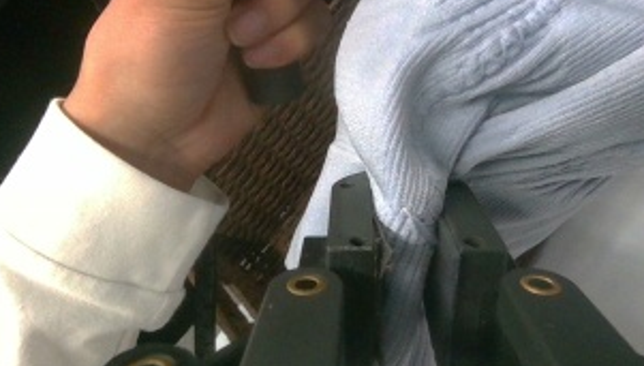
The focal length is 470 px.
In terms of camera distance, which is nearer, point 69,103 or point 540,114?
point 540,114

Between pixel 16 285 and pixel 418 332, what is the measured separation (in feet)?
0.511

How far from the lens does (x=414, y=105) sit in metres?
0.089

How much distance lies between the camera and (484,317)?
0.242 ft

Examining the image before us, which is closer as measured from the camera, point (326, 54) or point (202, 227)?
point (202, 227)

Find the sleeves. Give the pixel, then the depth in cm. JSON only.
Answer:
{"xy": [37, 285], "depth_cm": 17.5}

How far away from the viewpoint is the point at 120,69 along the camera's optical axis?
15.8 centimetres

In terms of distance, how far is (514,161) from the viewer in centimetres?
9.6

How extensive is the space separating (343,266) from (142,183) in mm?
120

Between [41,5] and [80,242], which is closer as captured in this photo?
[80,242]

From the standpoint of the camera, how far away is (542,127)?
3.41 inches

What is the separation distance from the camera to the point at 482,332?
74 mm

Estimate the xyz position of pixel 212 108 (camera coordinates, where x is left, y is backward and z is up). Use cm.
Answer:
(4.2, -18.5, 2.9)

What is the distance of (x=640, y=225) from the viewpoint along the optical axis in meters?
0.274

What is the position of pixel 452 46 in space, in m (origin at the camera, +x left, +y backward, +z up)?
(-0.025, -0.086, 0.026)

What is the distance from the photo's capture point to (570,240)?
0.980ft

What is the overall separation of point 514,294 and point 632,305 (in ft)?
0.815

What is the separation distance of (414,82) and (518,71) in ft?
0.064
